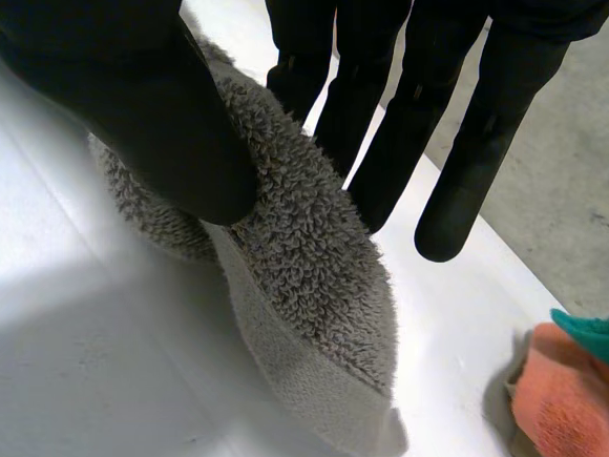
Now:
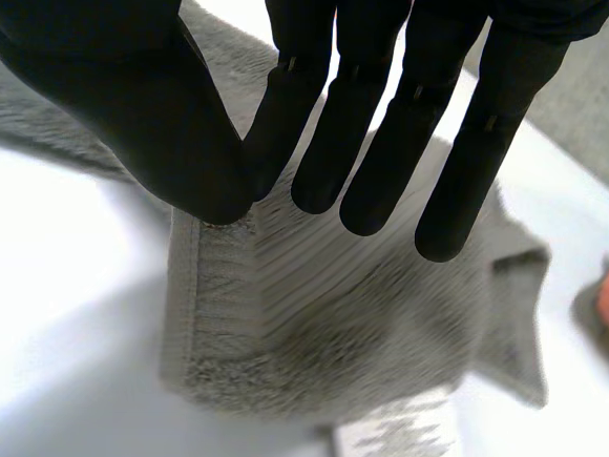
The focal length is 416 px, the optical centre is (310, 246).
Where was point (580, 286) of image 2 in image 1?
[490, 372]
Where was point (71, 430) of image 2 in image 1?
out of view
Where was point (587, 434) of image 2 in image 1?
out of view
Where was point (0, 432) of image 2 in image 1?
out of view
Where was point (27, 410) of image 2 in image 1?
out of view
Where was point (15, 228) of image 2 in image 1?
out of view
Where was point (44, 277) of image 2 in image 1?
out of view
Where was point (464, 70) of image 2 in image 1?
hidden
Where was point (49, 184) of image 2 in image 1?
out of view
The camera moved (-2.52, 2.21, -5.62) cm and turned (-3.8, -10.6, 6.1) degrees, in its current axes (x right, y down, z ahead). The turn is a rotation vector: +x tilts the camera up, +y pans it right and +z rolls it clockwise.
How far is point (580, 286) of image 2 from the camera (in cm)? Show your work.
Same point in image 1: (490, 372)
Lens distortion: small
With the camera's turn undone = (490, 372) rotated by (3.8, 10.6, -6.1) degrees = (599, 329)
Parallax in y = 329 - 286 = 43 px
Pixels from centre = 329 - 246 = 83 px
Depth = (focal length × move down - pixels from centre × move ahead) / parallax = (416 × 2.21 - 83 × (-5.62)) / 43 = (919.36 - (-466.46)) / 43 = 1385.82 / 43 = 32.2 cm
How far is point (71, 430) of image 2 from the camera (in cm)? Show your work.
Same point in image 1: out of view, so can't triangulate
Depth ≈ 12.0 cm
